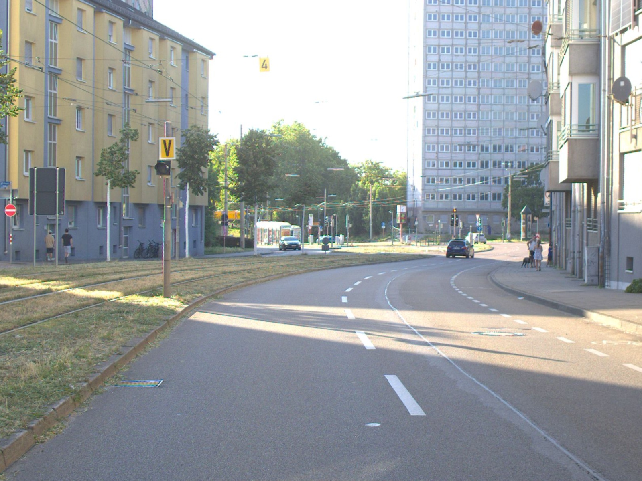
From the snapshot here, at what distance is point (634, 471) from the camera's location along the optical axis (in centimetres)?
852

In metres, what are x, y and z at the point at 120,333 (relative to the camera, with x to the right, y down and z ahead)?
(-2.39, 1.10, 16.38)

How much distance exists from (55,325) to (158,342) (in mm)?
2255

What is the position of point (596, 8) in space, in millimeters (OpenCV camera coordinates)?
(8445, -7073, 42188)

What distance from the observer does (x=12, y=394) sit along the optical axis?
10722 mm

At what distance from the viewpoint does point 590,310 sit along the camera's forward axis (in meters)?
25.6

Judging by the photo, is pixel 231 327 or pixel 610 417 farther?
pixel 231 327

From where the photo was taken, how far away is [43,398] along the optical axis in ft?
34.6

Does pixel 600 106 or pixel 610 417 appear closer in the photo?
pixel 610 417

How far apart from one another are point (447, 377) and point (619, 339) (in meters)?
6.05

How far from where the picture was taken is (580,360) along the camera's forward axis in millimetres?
15721

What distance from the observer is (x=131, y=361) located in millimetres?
13944

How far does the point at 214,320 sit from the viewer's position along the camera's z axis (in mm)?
21440

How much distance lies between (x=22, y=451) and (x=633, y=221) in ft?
91.5

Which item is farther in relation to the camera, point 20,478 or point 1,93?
point 1,93

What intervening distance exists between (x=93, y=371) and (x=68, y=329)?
521 cm

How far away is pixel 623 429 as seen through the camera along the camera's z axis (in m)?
10.4

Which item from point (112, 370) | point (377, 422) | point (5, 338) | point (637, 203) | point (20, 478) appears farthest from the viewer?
point (637, 203)

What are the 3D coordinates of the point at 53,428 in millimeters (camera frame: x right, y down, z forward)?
(-1875, 1312, 9630)

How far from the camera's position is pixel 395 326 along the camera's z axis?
20633 mm

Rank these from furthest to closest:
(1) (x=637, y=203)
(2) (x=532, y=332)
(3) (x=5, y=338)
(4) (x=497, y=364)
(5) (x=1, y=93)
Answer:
1. (5) (x=1, y=93)
2. (1) (x=637, y=203)
3. (2) (x=532, y=332)
4. (3) (x=5, y=338)
5. (4) (x=497, y=364)

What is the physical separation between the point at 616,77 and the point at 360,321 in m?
17.5

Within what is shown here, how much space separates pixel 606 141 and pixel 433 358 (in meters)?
25.3
